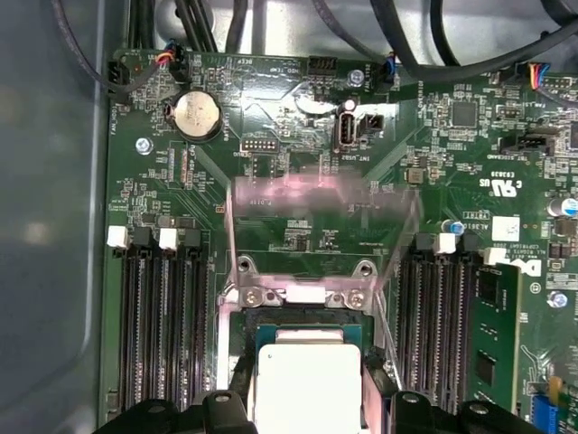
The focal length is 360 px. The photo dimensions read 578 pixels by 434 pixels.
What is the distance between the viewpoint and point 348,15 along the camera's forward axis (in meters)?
0.177

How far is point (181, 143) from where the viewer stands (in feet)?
0.529

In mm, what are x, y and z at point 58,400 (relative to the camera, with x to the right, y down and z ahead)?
(-87, 67, 134)

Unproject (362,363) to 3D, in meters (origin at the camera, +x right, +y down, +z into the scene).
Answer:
(0.031, 0.059, 0.148)

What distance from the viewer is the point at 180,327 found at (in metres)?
0.159

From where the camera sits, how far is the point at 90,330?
15.4 cm

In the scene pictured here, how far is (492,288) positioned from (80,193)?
17.3 centimetres

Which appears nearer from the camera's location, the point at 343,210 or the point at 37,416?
the point at 37,416

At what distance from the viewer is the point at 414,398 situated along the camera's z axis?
4.25 inches

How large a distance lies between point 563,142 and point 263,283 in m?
0.157

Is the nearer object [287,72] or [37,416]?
[37,416]

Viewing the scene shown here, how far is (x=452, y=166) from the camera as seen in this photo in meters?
0.167

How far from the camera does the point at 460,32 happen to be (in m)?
0.179

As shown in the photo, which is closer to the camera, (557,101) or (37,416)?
(37,416)

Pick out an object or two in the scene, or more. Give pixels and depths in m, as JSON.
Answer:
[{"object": "cpu", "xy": [307, 380], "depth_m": 0.147}]

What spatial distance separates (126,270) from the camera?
156mm

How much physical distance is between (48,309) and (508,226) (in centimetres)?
19.6
